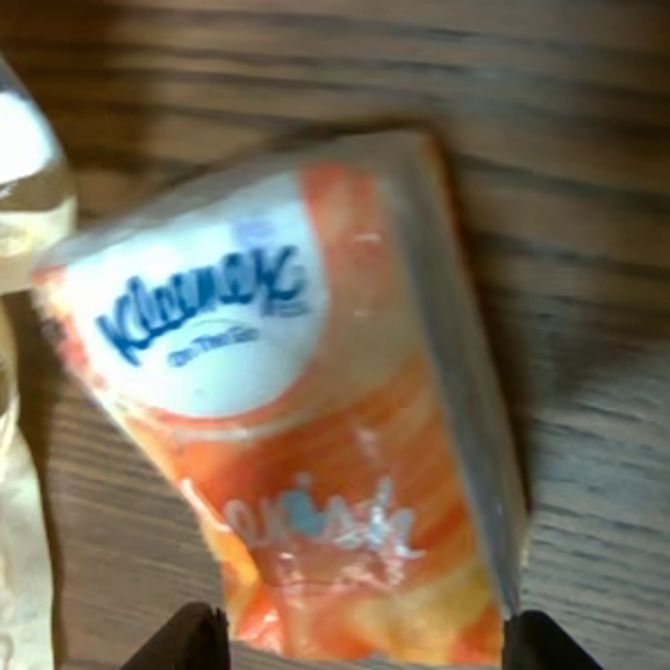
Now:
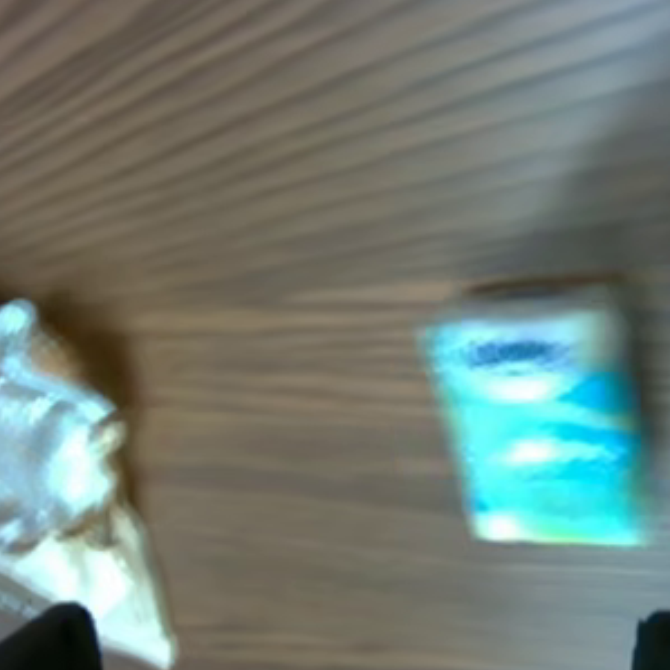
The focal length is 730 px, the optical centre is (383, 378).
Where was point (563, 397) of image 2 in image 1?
out of view
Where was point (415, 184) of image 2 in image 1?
out of view
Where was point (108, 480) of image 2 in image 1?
out of view
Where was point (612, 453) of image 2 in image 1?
out of view
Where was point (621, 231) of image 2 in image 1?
out of view
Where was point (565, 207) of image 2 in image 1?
out of view
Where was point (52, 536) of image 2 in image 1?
out of view
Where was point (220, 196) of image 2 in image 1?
out of view
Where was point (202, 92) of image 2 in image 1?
out of view
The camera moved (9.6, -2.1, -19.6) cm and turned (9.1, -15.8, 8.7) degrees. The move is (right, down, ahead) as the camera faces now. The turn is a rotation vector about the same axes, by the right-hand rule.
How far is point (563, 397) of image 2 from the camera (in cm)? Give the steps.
Match in image 1: out of view, so can't triangulate
Depth: about 19.7 cm
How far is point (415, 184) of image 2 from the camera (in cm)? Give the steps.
Match in image 1: out of view, so can't triangulate
Depth: about 21.9 cm
